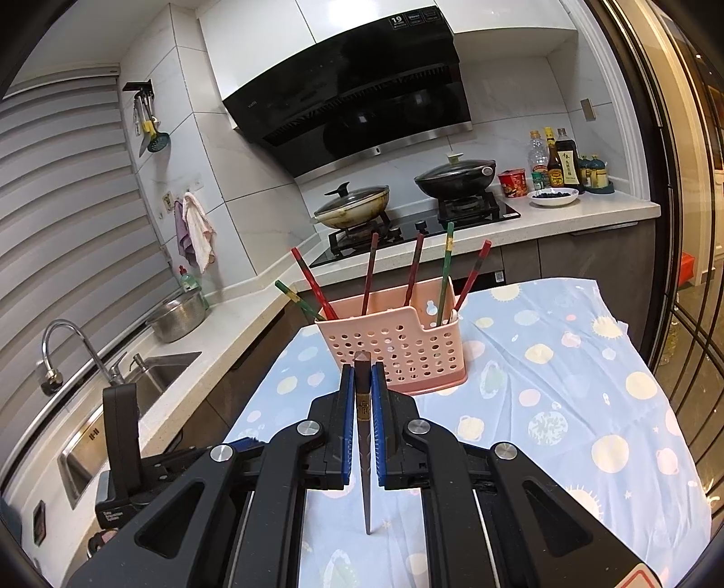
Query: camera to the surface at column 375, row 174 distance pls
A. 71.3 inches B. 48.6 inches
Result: B
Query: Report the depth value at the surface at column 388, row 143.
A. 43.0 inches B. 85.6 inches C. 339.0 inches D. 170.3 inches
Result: A
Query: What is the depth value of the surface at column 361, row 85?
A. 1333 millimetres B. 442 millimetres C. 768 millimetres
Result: C
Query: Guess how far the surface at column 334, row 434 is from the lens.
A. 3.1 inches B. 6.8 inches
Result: A
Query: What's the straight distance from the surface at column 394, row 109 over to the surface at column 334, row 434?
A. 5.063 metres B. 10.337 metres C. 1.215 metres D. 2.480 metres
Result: C
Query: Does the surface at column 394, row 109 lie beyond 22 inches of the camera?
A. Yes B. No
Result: A
